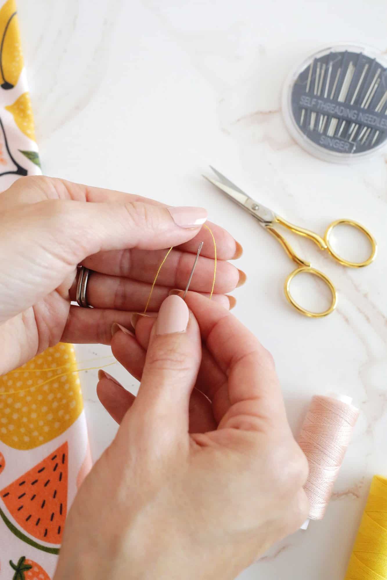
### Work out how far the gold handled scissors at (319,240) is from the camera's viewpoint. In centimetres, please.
32 centimetres.

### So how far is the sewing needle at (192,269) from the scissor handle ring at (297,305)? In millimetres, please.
70 millimetres.

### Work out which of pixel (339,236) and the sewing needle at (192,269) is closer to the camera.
The sewing needle at (192,269).

